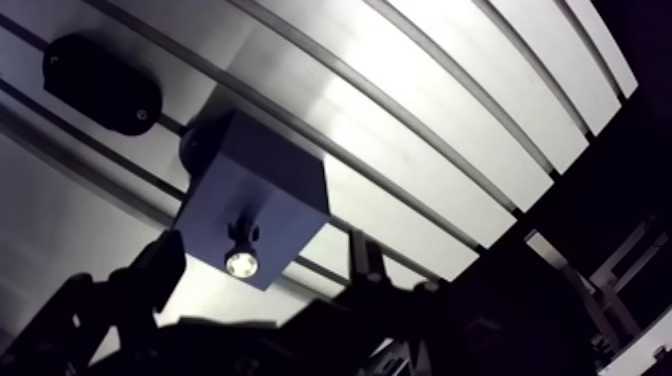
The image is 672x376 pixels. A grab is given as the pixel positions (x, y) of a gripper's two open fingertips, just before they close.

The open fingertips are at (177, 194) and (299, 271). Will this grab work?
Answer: Yes

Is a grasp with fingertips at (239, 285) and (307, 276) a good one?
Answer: No

